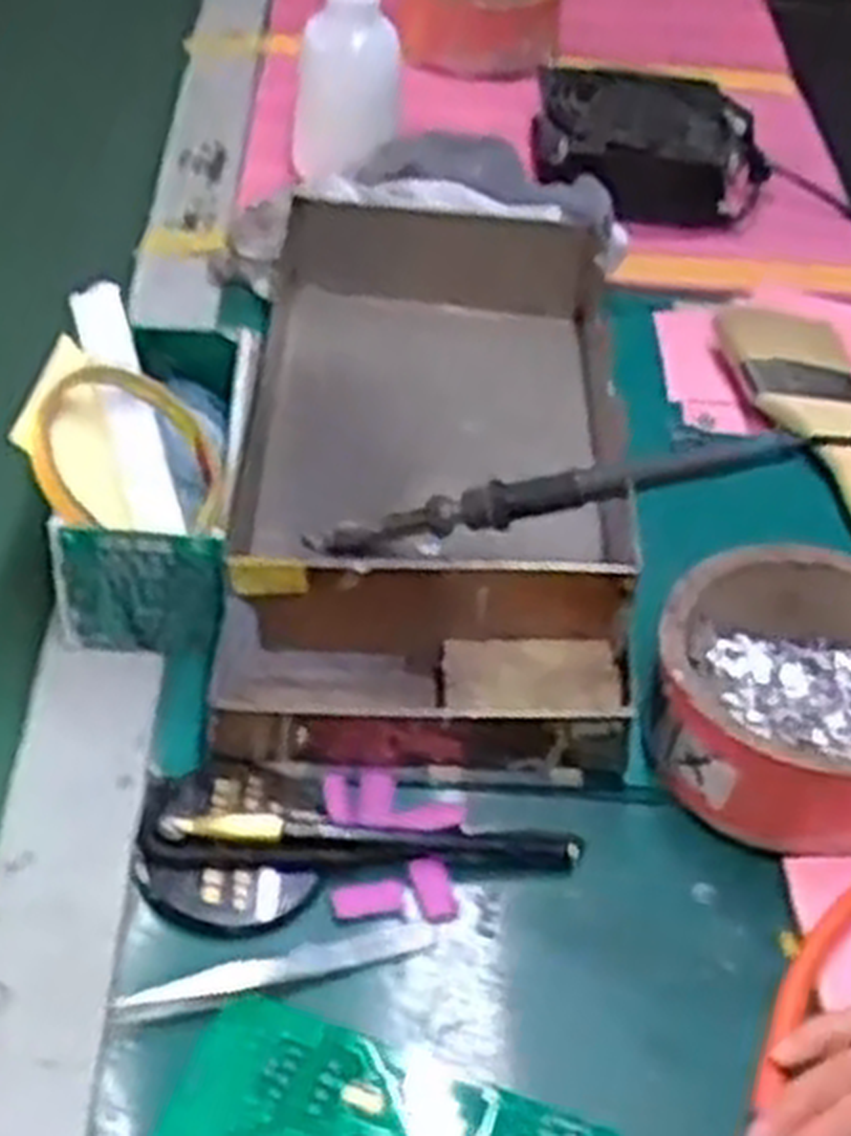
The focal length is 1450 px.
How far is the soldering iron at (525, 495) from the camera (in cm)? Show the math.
Opposite edges: (304, 544), (805, 442)
True size parallel to the image plane ≈ 21.9 cm
Apparent size = √((805 − 304)² + (544 − 442)²) = 511 px
Distance from the camera = focal length × true size ÷ apparent size = 1450 × 21.9 ÷ 511 = 62.1 cm
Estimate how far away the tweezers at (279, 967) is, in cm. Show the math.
Opposite edges: (110, 1014), (441, 928)
True size parallel to the image plane ≈ 11.6 cm
Apparent size = √((441 − 110)² + (1014 − 928)²) = 342 px
Distance from the camera = focal length × true size ÷ apparent size = 1450 × 11.6 ÷ 342 = 49.2 cm
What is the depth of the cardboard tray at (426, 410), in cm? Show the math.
Opposite edges: (423, 212), (423, 770)
True size parallel to the image plane ≈ 25.3 cm
Apparent size = 770 − 212 = 558 px
Distance from the camera = focal length × true size ÷ apparent size = 1450 × 25.3 ÷ 558 = 65.7 cm
